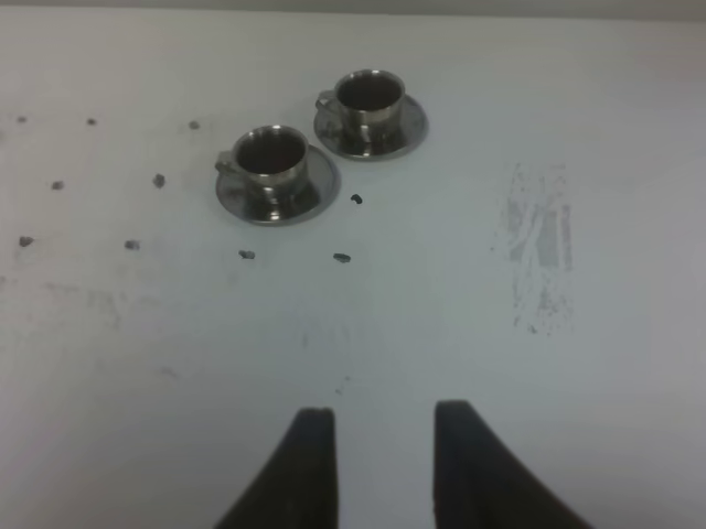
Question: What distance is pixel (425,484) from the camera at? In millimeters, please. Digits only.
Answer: 369

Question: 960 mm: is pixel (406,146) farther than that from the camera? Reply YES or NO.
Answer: NO.

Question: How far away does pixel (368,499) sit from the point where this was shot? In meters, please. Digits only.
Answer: 0.367

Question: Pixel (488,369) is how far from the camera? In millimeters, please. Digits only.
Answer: 416

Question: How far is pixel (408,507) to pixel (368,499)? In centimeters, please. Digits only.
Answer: 2.2

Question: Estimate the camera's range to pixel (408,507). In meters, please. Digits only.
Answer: 0.363

